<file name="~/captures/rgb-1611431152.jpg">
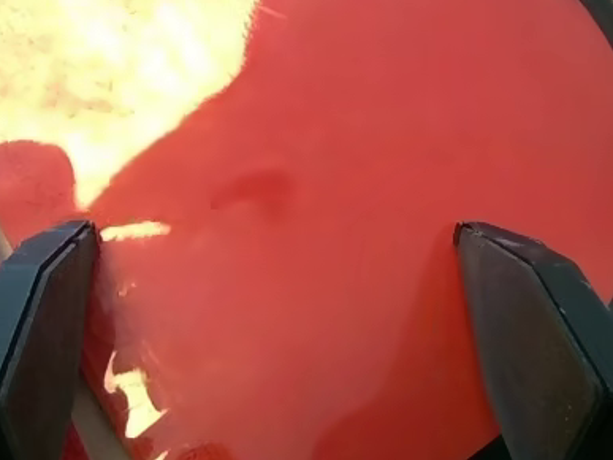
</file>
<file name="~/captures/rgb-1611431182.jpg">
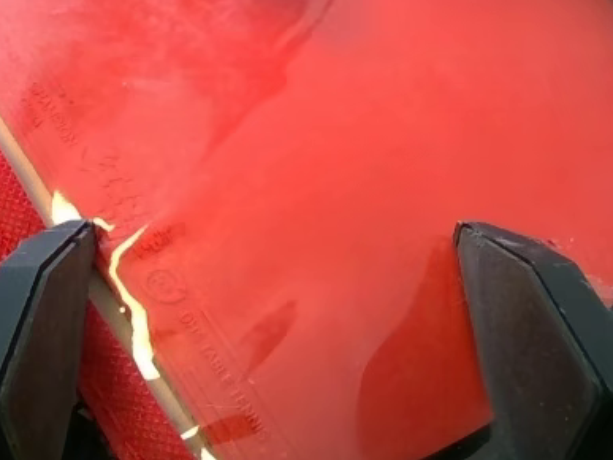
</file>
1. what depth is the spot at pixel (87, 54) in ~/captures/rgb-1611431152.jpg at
Approximately 13.3 centimetres
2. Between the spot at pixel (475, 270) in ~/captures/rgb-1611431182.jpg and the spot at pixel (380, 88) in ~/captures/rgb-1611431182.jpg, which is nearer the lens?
The spot at pixel (475, 270) in ~/captures/rgb-1611431182.jpg
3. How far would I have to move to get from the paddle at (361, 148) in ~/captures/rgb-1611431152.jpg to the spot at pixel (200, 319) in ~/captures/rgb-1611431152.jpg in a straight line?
Approximately 5.0 centimetres
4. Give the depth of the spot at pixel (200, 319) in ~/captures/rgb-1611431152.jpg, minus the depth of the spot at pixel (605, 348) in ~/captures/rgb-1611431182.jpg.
3.2 centimetres
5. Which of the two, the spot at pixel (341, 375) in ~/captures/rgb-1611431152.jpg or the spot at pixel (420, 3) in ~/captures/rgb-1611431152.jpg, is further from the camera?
The spot at pixel (420, 3) in ~/captures/rgb-1611431152.jpg
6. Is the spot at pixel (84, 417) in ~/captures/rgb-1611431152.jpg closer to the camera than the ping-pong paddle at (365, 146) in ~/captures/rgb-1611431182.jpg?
Yes
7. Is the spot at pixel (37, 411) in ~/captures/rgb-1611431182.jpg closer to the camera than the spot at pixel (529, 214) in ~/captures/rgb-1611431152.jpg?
Yes
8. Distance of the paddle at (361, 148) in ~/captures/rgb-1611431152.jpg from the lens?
Approximately 13.7 centimetres
